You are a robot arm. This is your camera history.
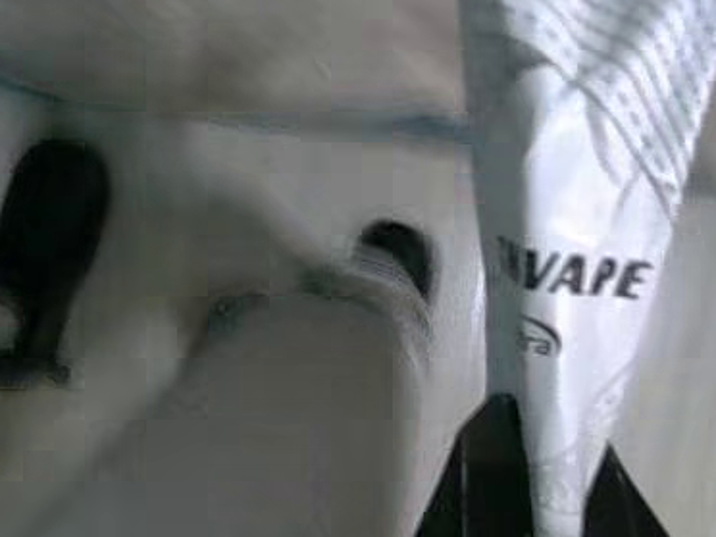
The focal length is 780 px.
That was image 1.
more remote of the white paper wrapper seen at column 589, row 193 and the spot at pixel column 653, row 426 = The spot at pixel column 653, row 426.
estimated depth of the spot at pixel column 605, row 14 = 7 cm.
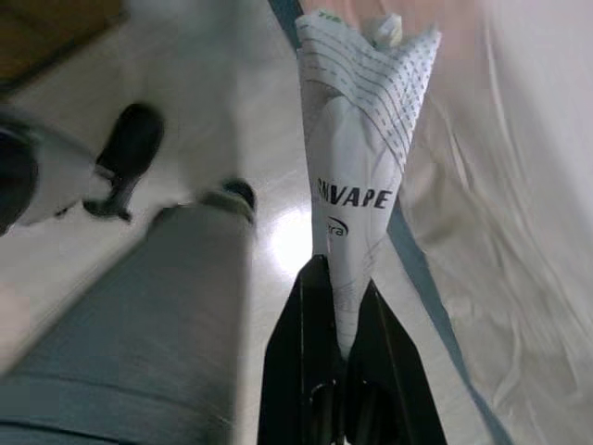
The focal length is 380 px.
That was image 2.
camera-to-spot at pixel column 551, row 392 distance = 33 cm.
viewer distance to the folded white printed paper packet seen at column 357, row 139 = 6 cm.
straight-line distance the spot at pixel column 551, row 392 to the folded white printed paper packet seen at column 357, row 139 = 39 cm.
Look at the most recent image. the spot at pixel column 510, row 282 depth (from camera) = 27 cm.
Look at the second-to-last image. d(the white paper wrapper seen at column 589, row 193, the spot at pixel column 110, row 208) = 62 cm.
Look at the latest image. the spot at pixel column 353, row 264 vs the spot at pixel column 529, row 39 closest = The spot at pixel column 353, row 264.
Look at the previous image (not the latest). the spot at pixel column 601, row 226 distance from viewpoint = 6 cm.
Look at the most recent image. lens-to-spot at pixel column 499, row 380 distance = 43 cm.
